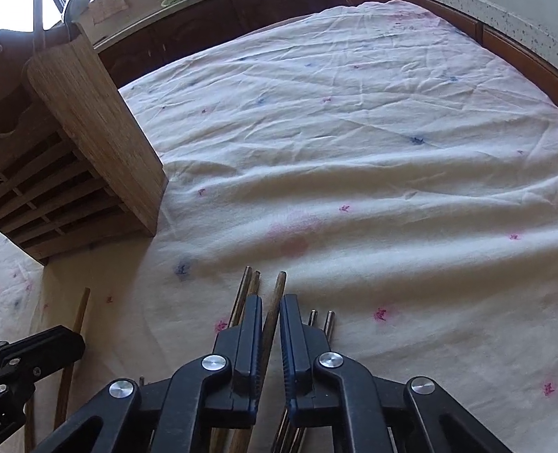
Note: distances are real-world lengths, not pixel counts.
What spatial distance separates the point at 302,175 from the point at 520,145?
0.15 meters

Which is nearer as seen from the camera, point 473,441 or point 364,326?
point 473,441

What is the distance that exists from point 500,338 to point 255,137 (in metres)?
0.20

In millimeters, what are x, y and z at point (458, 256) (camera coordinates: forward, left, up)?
(124, -85, -14)

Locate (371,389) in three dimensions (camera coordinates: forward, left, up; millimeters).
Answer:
(64, -23, -40)

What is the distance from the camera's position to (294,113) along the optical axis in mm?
229

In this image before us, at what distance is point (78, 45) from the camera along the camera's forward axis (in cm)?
12.7

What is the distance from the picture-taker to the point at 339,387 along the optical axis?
67 millimetres

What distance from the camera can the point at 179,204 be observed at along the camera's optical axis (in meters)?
0.20

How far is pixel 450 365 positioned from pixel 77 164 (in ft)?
0.68

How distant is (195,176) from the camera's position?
0.708 feet

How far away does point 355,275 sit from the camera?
0.14 m

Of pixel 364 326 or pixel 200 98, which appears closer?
pixel 364 326

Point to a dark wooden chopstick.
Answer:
(277, 288)

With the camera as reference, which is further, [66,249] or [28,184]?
[66,249]

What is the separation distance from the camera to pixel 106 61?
100.6 centimetres

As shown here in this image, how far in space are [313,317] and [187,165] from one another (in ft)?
0.51

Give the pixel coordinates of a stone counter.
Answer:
(505,2)

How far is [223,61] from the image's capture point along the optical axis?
0.35m
